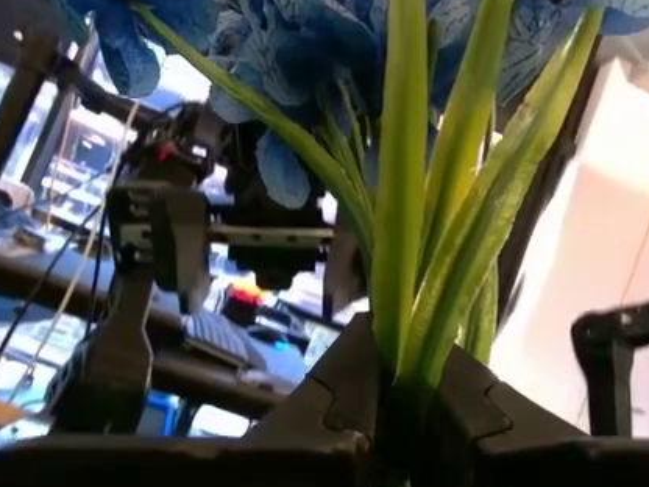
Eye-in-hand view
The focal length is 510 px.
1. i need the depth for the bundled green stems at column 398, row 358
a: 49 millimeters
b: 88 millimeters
b
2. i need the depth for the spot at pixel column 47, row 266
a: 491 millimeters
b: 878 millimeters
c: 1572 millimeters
b
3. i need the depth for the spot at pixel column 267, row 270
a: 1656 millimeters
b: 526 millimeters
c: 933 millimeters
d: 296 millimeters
d
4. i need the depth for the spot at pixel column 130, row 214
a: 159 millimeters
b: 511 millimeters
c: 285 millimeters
c
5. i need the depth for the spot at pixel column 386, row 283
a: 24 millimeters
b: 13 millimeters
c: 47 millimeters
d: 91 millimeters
d
